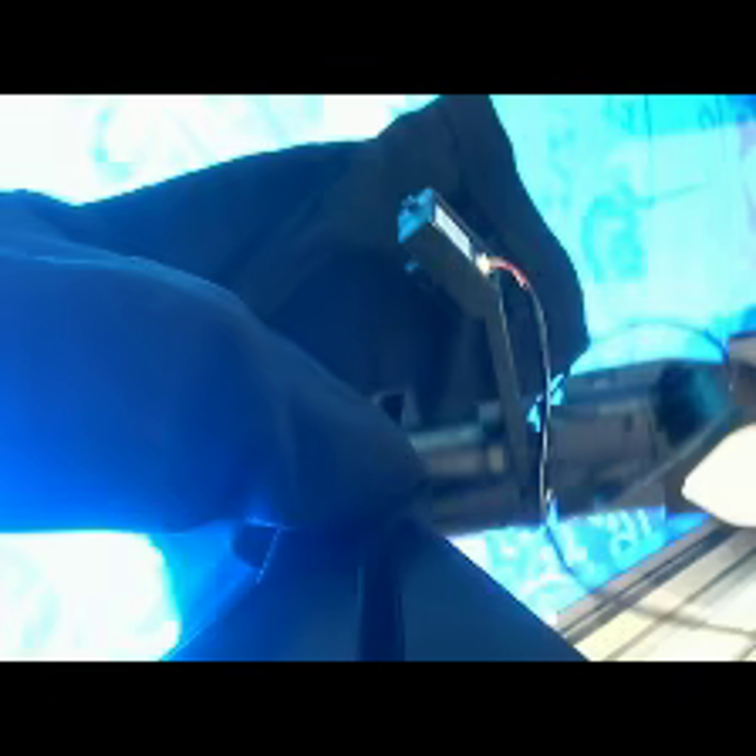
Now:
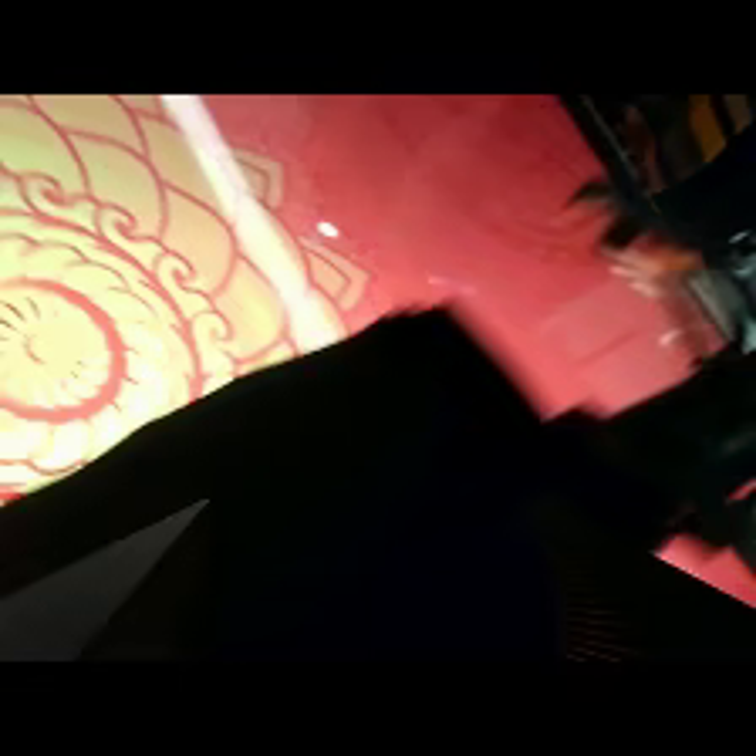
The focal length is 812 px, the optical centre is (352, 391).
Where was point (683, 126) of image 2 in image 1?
out of view
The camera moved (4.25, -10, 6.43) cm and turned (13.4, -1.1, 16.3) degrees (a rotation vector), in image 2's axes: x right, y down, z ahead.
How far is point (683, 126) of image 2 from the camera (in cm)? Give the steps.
Same point in image 1: out of view, so can't triangulate
Depth by eye ≈ 88.2 cm
